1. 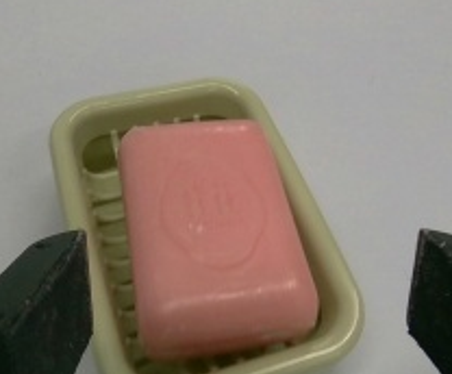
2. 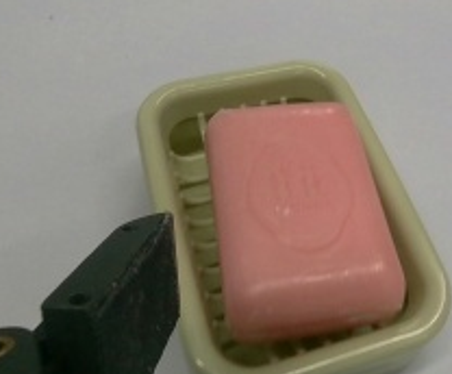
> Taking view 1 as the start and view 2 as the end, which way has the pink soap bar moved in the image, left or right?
right
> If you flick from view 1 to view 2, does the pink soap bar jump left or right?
right
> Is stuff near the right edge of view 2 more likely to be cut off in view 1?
no
